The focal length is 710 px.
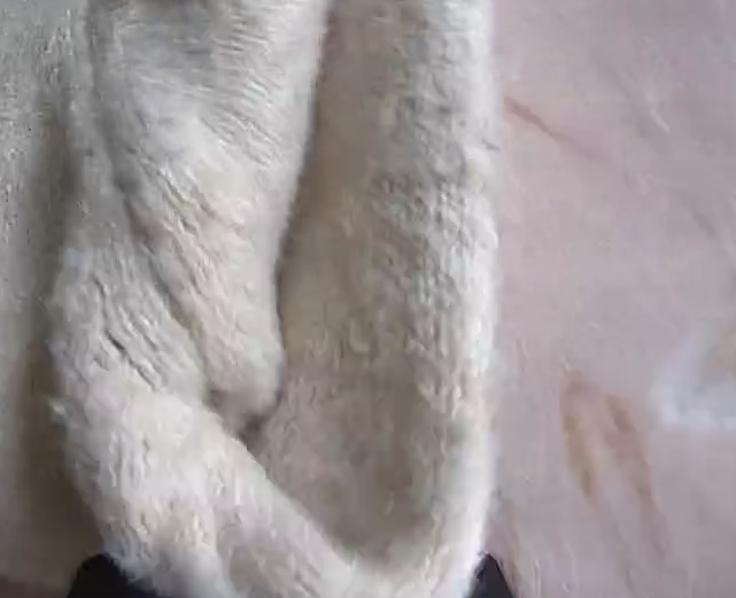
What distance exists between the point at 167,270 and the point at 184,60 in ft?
0.107

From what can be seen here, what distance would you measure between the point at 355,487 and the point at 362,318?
2.0 centimetres

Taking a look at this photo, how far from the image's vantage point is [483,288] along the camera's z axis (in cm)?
8.2

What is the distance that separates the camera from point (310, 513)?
0.270ft

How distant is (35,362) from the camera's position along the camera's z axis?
107mm

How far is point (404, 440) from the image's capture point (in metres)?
0.080

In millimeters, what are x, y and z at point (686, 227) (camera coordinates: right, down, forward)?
(57, -13, 117)

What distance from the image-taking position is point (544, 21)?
141mm

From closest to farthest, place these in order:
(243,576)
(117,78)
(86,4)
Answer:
(243,576), (117,78), (86,4)

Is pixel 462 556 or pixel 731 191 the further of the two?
pixel 731 191

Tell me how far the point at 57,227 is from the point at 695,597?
11.9 centimetres

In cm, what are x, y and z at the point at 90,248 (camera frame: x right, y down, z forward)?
(-3.7, -0.7, 8.9)

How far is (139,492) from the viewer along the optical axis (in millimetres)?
77

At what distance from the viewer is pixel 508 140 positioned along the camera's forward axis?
0.136 metres

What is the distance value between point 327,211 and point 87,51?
60mm

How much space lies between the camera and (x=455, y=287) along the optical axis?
0.082 m

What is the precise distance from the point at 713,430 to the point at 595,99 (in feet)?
0.218

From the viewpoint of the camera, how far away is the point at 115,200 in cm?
9.0

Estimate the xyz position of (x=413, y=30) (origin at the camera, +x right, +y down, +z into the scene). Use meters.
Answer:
(0.007, -0.038, 0.095)

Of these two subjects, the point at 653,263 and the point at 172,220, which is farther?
the point at 653,263

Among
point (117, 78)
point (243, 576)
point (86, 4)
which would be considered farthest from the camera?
point (86, 4)

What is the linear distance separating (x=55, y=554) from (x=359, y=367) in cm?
6.9

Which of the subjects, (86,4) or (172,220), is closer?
(172,220)
